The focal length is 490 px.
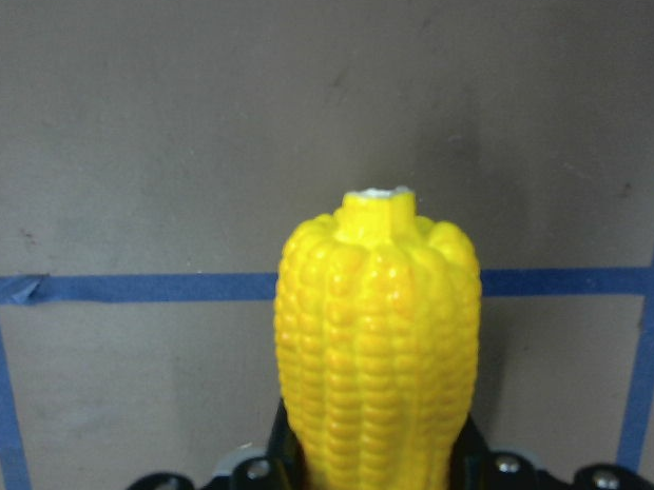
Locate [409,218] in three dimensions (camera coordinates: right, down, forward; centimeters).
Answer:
(2.0, -0.6, 12.1)

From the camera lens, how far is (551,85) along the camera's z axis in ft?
0.50

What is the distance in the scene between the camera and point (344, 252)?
0.377ft

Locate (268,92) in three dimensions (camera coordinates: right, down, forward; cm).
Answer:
(-1.8, -4.7, 15.1)

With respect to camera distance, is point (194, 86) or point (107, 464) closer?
point (194, 86)

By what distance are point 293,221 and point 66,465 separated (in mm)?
129

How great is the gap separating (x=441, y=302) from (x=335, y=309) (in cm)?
2.4

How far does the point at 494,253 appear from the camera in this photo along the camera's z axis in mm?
166

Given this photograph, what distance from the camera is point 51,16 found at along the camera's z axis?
14.4 centimetres

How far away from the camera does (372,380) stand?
113 millimetres

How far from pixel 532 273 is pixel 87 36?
161mm

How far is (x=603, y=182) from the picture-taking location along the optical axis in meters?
0.16

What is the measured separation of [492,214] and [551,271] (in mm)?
30

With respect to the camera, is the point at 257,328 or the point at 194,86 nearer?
the point at 194,86

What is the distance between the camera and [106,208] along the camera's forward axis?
0.16m

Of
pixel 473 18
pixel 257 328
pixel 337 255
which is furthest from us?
pixel 257 328

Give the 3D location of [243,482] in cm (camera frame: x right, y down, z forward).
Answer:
(-1.8, 5.2, 10.8)

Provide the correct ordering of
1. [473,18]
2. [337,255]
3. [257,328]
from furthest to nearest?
[257,328] → [473,18] → [337,255]

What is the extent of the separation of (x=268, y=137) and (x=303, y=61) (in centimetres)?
2.5

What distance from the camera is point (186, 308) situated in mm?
170

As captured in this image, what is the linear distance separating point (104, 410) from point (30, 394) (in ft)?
0.09

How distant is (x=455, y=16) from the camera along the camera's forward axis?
146mm
